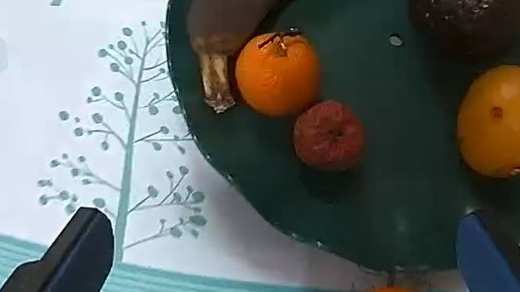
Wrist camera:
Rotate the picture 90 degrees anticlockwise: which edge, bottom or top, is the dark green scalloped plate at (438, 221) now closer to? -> top
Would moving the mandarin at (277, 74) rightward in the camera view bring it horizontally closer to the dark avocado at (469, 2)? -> yes
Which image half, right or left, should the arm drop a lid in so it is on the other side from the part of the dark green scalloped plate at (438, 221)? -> left
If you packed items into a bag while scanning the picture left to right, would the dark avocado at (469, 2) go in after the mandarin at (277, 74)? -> yes
